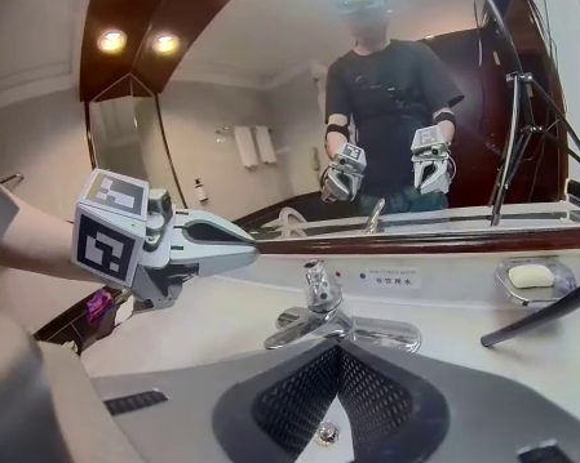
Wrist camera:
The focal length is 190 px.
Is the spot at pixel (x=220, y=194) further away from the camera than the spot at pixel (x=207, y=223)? Yes
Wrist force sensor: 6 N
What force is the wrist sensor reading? 6 N
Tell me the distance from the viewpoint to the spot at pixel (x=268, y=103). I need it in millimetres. 1883 mm
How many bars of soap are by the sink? There is one bar of soap.
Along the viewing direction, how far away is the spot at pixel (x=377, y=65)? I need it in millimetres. 592 mm
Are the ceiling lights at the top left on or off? Switched on
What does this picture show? A bathroom sink with a chrome faucet in front of a large mirror, which reflects a person in a dark T-shirt wearing a gripper on each hand.
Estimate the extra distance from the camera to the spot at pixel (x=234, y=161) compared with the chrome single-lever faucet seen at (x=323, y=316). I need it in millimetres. 1396 mm
